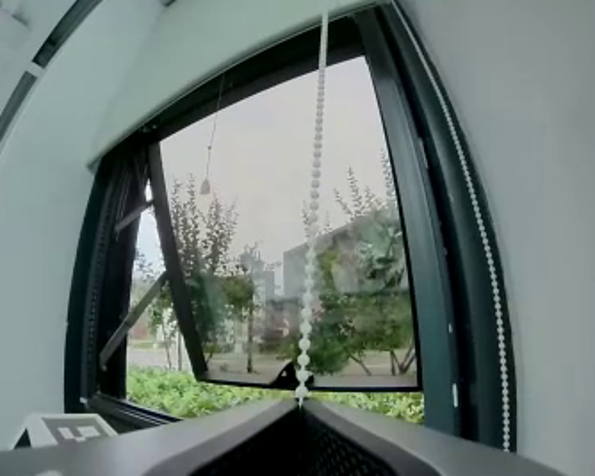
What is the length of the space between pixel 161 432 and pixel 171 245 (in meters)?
0.750

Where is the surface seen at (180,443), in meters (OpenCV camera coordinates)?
(-0.033, 0.055, 0.059)

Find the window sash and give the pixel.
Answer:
(175, 280)

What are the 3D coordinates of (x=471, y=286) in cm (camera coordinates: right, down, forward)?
(15.7, 4.0, 21.5)

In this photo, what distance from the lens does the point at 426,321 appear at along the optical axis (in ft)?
0.844

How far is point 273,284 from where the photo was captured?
0.642 m

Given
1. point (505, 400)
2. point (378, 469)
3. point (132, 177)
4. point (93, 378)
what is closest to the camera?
point (378, 469)

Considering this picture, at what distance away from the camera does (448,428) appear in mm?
207

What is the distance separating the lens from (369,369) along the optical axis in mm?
557

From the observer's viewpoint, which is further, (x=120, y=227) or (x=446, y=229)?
(x=120, y=227)

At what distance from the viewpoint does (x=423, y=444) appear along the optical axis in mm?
59

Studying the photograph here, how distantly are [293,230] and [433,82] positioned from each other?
0.407 metres

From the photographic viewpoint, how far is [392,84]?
0.364m

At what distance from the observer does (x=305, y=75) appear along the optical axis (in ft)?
1.931

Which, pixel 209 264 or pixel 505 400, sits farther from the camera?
pixel 209 264

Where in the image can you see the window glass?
[271, 270]

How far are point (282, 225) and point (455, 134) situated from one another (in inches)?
16.71

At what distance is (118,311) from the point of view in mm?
598

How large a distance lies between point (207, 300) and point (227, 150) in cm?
40.3
